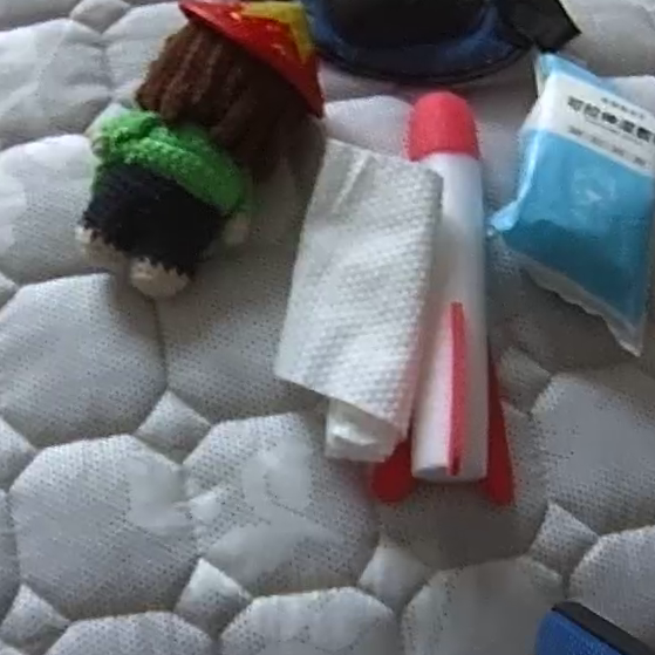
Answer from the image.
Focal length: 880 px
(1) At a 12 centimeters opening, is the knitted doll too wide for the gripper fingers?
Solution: No.
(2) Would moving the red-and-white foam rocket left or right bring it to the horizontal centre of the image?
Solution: left
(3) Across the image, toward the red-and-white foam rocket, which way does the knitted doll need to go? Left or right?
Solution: right
